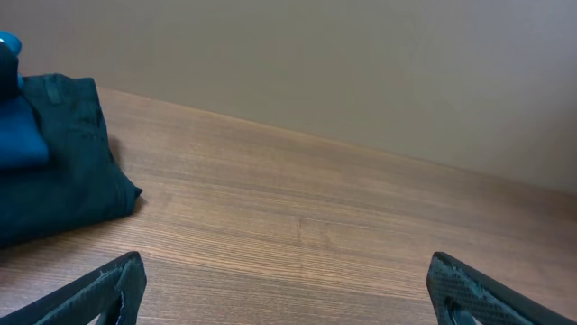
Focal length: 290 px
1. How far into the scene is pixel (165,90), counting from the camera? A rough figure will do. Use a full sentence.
Pixel (165,90) sits 572 millimeters from the camera.
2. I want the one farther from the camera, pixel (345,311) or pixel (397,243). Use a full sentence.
Of pixel (345,311) and pixel (397,243), the more distant from the viewpoint is pixel (397,243).
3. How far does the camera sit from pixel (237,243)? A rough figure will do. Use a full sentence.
Relative to the camera, pixel (237,243) sits at a depth of 322 millimeters.
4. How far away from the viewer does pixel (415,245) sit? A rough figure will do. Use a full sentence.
Judging by eye, pixel (415,245) is 402 millimeters from the camera.
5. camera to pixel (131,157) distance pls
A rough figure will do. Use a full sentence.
The estimated depth of pixel (131,157) from the camera is 401 millimeters.
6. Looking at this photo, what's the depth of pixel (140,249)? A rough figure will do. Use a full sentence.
In camera coordinates, pixel (140,249) has a depth of 281 millimeters.
